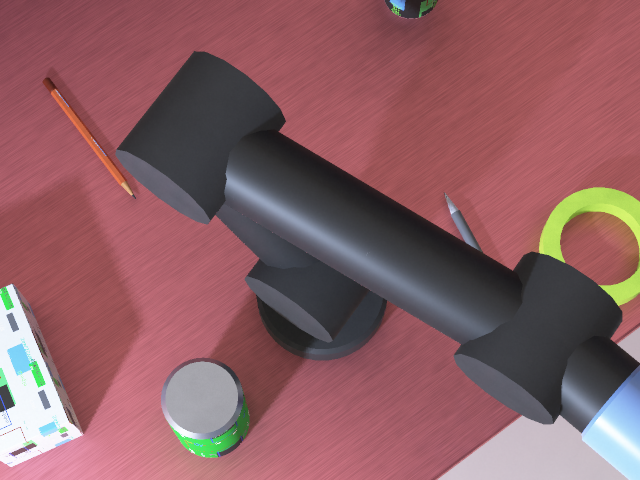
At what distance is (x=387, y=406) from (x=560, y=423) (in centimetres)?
78.1

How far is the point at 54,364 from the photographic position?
1.303 m

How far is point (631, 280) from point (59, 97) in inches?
21.54

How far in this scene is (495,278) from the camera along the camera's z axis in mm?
1081

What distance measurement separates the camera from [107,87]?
54.22 inches

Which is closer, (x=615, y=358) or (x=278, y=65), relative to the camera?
(x=615, y=358)

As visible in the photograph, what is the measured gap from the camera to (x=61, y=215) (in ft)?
4.408

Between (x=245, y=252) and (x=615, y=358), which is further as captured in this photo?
(x=245, y=252)

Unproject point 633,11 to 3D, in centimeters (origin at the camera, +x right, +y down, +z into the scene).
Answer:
(29.8, -21.7, 139.9)

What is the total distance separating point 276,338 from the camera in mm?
1290

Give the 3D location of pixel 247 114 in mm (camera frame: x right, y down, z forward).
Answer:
(-53, -92, 1075)

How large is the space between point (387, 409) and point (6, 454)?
32.9 cm

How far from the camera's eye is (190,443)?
1.208 m

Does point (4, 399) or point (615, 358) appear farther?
point (4, 399)

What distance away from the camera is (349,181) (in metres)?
1.088

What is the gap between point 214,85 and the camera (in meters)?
1.073

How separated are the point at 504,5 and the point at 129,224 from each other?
1.347ft

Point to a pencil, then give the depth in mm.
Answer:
(87,135), 1356 mm
